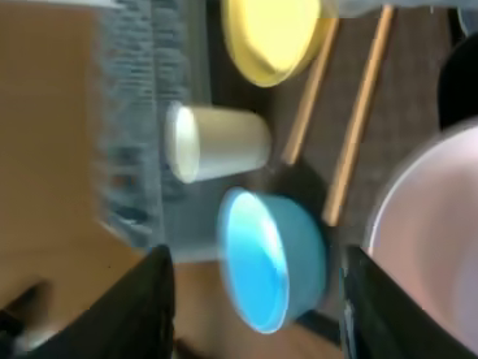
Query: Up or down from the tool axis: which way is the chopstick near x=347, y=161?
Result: You'd move down.
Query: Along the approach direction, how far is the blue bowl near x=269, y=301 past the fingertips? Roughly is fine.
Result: 22 cm from the fingertips.
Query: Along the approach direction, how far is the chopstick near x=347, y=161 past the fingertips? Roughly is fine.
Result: 21 cm from the fingertips.
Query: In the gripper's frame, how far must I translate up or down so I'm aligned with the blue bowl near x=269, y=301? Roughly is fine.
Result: Move 24 cm down.
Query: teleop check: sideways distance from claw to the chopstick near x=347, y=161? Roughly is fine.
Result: 7 cm to the right, roughly.
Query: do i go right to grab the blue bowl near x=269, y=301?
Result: yes
